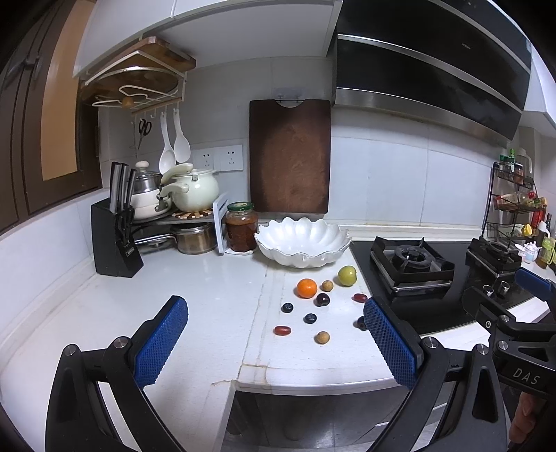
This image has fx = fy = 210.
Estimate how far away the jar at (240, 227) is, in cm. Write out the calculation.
True size ≈ 9.5 cm
Opposite edges: (226, 227), (256, 227)
Size in the image = 256 - 226 = 30 px
Distance = focal length × true size / size in the image = 210 × 9.5 / 30 = 66.5 cm
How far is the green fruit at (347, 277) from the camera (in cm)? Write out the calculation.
True size ≈ 5.1 cm
Opposite edges: (347, 265), (347, 287)
Size in the image = 287 - 265 = 22 px
Distance = focal length × true size / size in the image = 210 × 5.1 / 22 = 48.7 cm
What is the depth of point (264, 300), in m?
0.458
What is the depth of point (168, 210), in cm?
66.1
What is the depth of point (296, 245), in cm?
69.8
